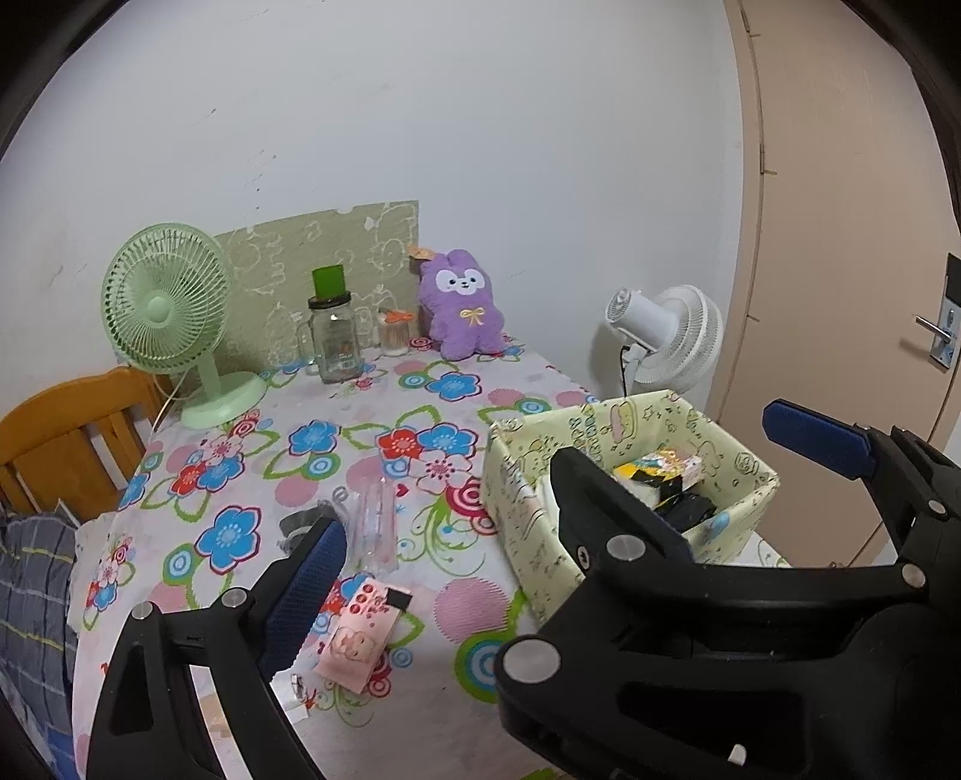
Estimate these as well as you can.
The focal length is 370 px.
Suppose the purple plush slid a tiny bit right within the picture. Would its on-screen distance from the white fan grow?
no

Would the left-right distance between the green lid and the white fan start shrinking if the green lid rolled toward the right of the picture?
yes

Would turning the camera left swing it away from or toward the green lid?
toward

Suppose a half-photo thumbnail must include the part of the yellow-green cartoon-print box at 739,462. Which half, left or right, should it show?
right

